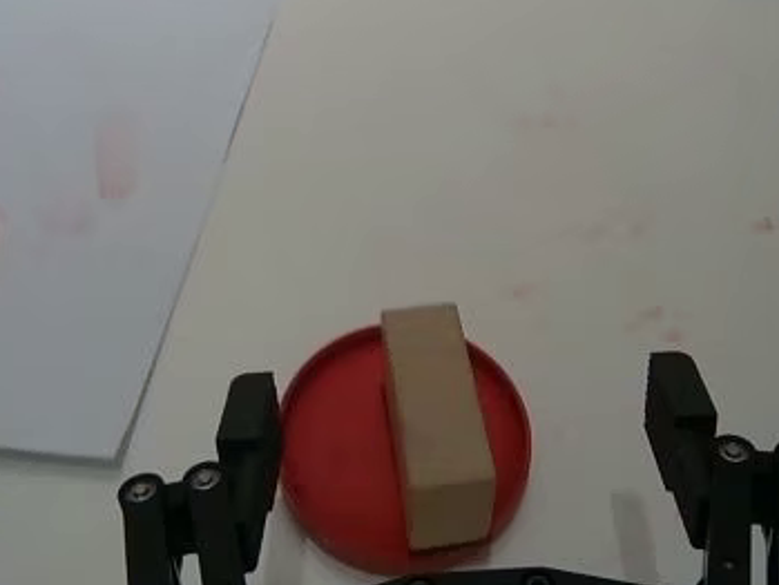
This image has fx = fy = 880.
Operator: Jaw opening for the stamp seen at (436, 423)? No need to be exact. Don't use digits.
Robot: two centimetres
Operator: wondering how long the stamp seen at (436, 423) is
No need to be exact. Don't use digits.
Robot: six centimetres
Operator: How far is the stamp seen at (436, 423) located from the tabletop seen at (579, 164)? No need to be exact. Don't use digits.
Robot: fourteen centimetres
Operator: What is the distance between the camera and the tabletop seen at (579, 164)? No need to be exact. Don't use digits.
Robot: thirty-two centimetres
